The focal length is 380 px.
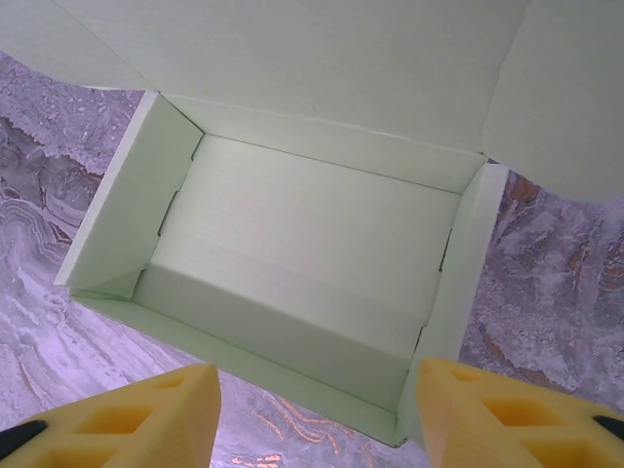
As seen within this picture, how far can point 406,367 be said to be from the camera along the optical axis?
161mm

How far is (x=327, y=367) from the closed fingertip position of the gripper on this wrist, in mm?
79

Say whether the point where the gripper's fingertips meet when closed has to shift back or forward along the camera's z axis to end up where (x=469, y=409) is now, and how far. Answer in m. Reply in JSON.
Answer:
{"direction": "back", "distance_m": 0.027}

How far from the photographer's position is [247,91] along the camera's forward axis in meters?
0.14

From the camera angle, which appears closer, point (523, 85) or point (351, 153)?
point (523, 85)

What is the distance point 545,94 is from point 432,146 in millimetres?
54

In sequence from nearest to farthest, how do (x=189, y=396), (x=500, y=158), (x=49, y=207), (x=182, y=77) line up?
1. (x=189, y=396)
2. (x=500, y=158)
3. (x=182, y=77)
4. (x=49, y=207)

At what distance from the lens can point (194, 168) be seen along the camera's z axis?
21.1 cm

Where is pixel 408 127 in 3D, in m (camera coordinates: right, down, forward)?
(0.032, -0.036, 0.128)

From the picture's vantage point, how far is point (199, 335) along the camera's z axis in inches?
6.95

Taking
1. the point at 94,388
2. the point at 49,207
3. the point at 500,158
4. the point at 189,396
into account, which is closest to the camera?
the point at 189,396

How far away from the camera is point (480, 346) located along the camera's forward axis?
0.16 m

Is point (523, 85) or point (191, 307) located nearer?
point (523, 85)

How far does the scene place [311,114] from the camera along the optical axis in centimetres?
14.4

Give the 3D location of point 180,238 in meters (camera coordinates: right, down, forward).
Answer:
(-0.070, 0.002, 0.201)

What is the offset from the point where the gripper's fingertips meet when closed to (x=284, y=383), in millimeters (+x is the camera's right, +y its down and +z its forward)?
(-13, 23, 56)

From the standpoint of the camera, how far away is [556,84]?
0.260 ft

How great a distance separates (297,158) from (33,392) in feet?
0.62

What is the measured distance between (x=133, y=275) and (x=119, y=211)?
3.7 cm

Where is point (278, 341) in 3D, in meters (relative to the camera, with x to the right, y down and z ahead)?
(-0.016, 0.050, 0.176)

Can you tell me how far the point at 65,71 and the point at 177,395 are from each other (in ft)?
0.50

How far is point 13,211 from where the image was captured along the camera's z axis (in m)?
0.24

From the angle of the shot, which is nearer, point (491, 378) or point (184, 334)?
point (491, 378)

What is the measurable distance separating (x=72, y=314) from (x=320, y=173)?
0.513 ft

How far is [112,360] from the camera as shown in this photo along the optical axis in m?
0.20

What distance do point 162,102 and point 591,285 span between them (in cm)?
20.5

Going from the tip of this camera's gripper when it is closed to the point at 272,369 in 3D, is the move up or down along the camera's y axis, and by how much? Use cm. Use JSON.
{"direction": "down", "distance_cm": 2.3}
